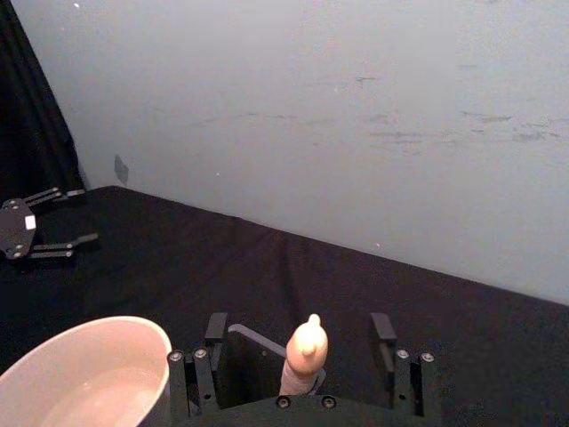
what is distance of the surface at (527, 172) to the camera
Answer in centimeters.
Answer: Depth: 32.2 cm.
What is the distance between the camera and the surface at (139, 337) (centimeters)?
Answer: Estimated at 29.6 cm.
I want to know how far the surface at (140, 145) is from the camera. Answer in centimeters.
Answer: Its depth is about 71.3 cm.
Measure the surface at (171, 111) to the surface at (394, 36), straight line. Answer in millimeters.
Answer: Estimated: 401 mm.
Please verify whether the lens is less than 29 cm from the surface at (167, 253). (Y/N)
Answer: N.
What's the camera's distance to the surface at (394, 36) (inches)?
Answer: Somewhere near 13.4 in.
